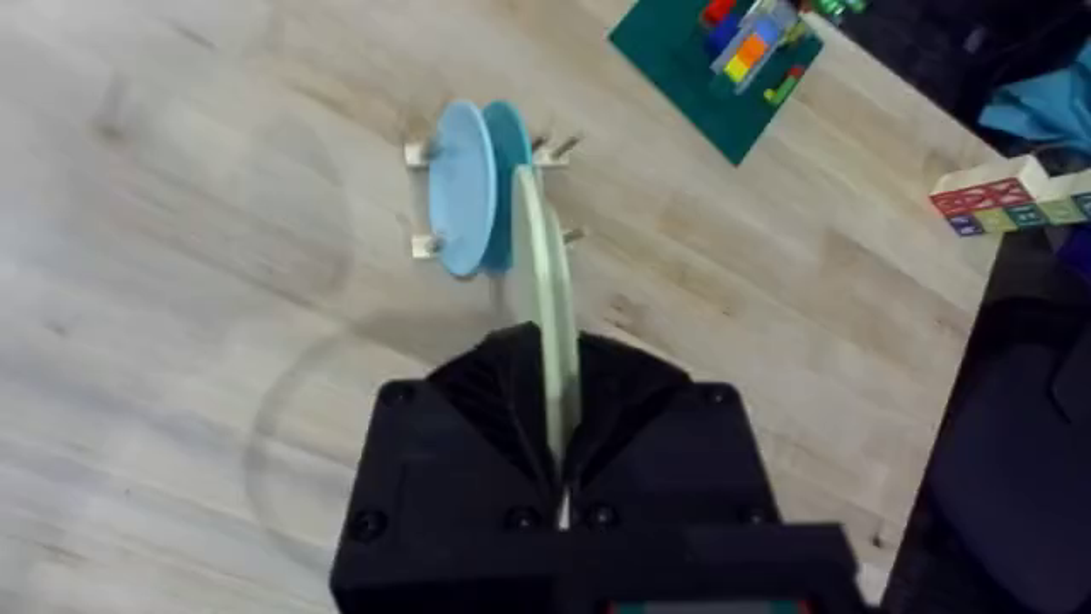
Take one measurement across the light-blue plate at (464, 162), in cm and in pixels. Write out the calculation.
True size: about 11.0 cm
Edges: (462, 101), (462, 275)
Size in pixels = 275 - 101 = 174 px
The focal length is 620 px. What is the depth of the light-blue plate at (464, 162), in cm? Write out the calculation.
Distance = focal length * true size / size in pixels = 620 * 11.0 / 174 = 39.2 cm
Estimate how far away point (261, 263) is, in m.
0.43
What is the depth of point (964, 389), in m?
1.13
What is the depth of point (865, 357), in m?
0.60
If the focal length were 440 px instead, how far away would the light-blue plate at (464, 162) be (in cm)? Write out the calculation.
Distance = focal length * true size / size in pixels = 440 * 11.0 / 174 = 27.8 cm
